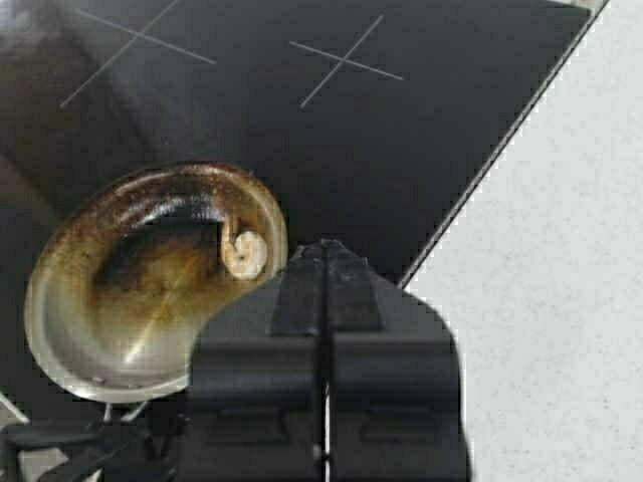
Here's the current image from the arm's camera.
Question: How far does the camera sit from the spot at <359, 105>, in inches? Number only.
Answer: 21.6

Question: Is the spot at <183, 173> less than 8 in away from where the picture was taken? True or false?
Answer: false

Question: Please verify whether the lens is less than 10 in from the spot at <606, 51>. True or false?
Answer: false

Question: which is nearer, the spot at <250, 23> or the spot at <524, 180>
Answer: spot at <524, 180>

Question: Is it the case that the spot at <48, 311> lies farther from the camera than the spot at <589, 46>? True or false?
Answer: false

